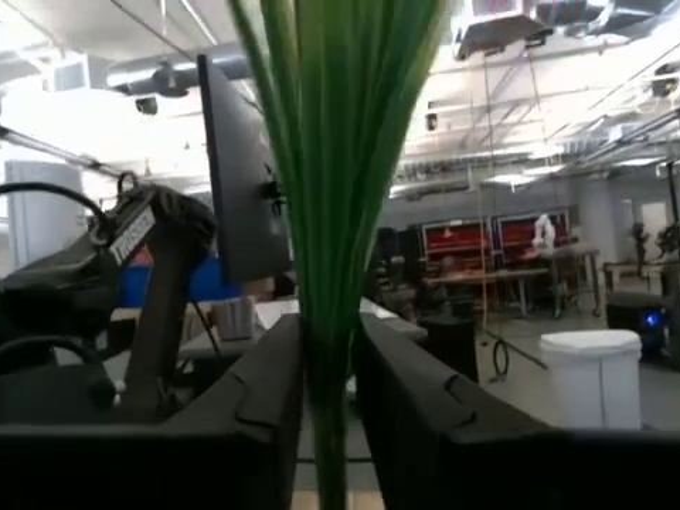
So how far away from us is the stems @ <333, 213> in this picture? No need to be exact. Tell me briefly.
Looks like 9 centimetres.

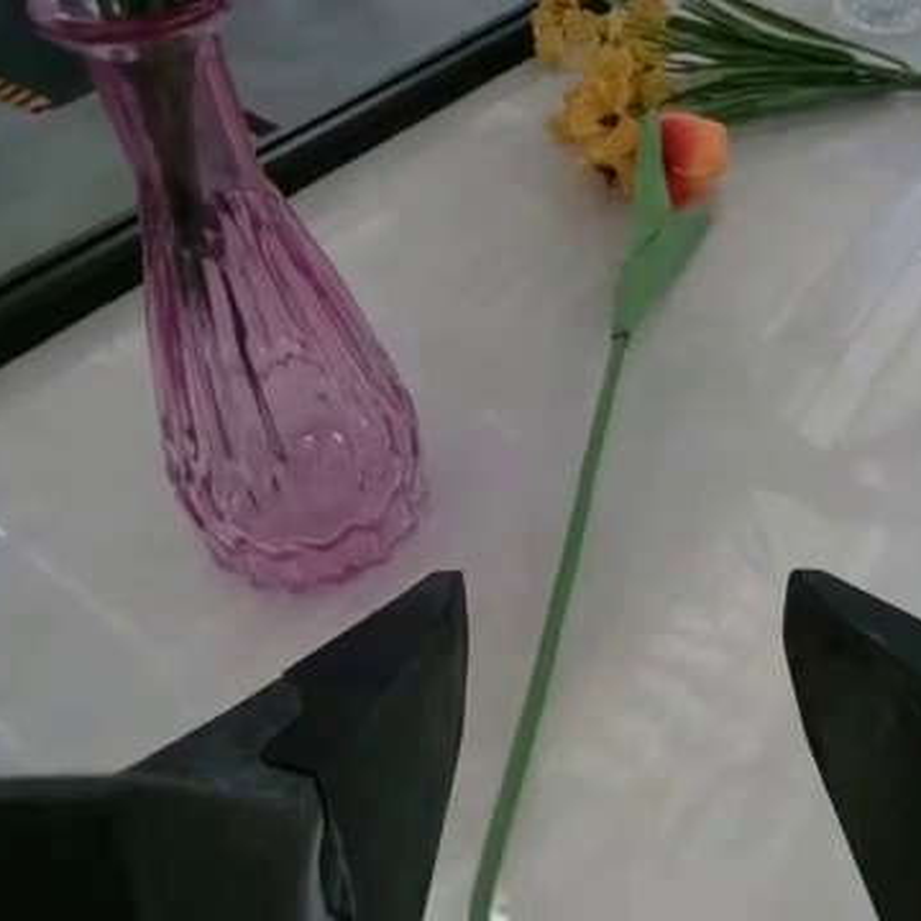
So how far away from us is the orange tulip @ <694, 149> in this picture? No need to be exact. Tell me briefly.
Looks like 34 centimetres.

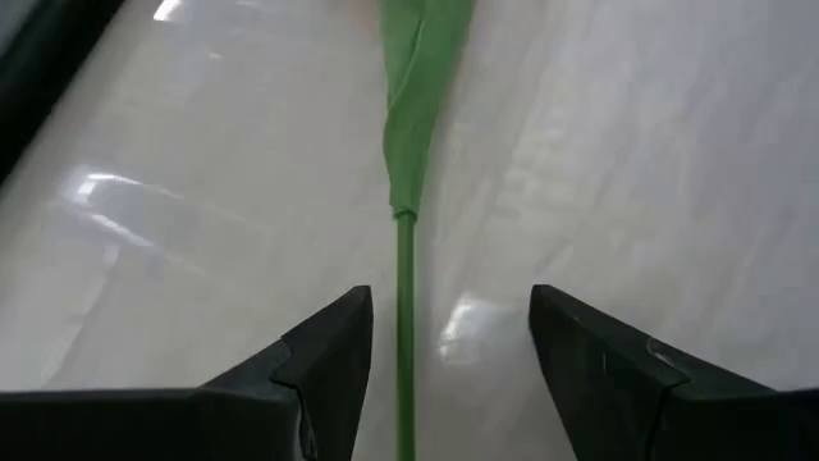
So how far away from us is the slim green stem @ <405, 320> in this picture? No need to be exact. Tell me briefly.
Looks like 12 centimetres.

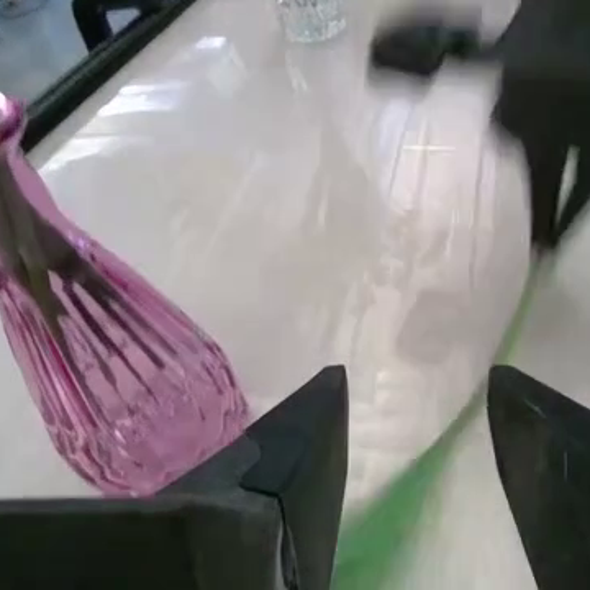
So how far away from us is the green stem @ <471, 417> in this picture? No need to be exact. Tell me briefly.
Looks like 22 centimetres.

